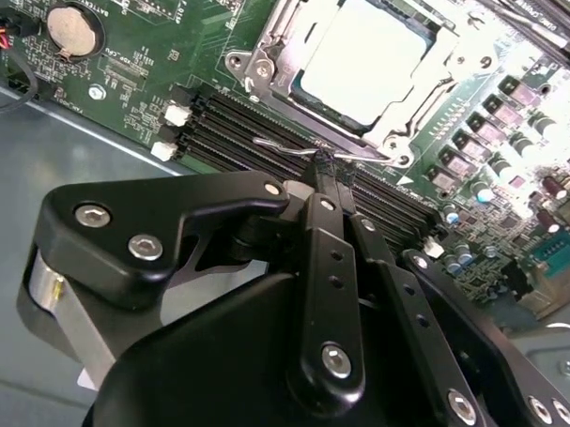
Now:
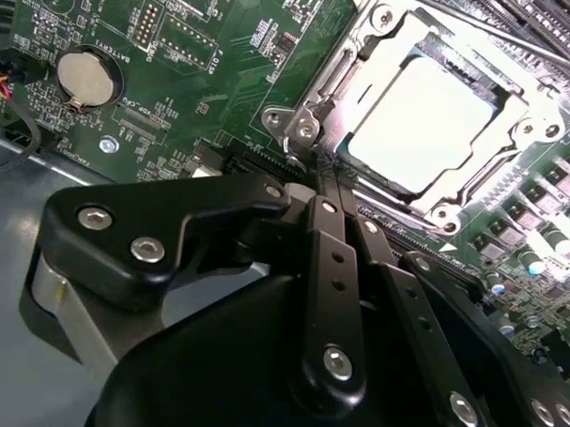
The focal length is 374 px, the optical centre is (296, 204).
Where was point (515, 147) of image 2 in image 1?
[452, 79]
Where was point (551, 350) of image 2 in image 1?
[509, 277]
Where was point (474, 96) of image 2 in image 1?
[408, 30]
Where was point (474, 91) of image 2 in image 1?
[408, 26]
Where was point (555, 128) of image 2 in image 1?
[489, 59]
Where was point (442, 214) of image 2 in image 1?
[393, 145]
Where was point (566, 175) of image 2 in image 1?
[501, 103]
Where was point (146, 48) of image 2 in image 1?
[120, 2]
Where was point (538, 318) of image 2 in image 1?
[496, 248]
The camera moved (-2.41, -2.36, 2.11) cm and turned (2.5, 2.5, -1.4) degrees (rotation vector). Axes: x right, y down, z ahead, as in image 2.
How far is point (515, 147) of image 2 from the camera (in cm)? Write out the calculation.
Same point in image 1: (452, 79)
Lens distortion: small
Without the rotation = (452, 79) rotated by (-2.5, -2.5, 1.4) degrees = (434, 102)
Disparity in x = 434 − 515 = -81 px
Pixels from centre = 434 − 296 = 138 px
Depth = (focal length × move right − pixels from centre × move ahead) ÷ disparity = (374 × (-2.41) − 138 × 2.11) ÷ (-81) = (-901.34 − 291.18) ÷ (-81) = -1192.52 ÷ (-81) = 14.7 cm
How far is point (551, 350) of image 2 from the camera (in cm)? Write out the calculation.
Same point in image 1: (509, 277)
Lens distortion: small
Without the rotation = (509, 277) rotated by (-2.5, -2.5, 1.4) degrees = (488, 297)
Disparity in x = 488 − 551 = -63 px
Pixels from centre = 488 − 296 = 192 px
Depth = (focal length × move right − pixels from centre × move ahead) ÷ disparity = (374 × (-2.41) − 192 × 2.11) ÷ (-63) = (-901.34 − 405.12) ÷ (-63) = -1306.46 ÷ (-63) = 20.7 cm
